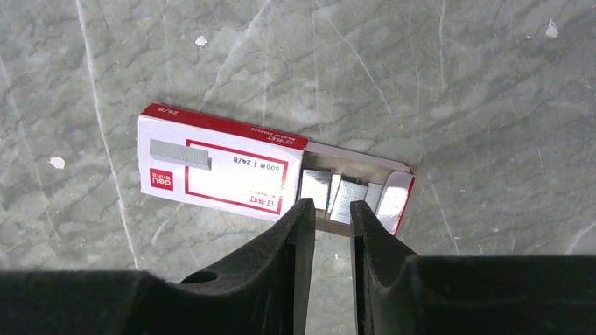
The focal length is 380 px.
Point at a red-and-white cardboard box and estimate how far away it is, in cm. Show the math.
Pixel: (245, 183)
Edges: (260, 217), (280, 132)
Size in pixels = √((280 − 260)² + (217 − 132)²) = 87 px
Real size ≈ 3.9 cm
Distance = focal length × real size ÷ size in pixels = 380 × 3.9 ÷ 87 = 17.0 cm
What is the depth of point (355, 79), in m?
0.15
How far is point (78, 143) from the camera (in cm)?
17.4
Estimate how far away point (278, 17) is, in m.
0.14
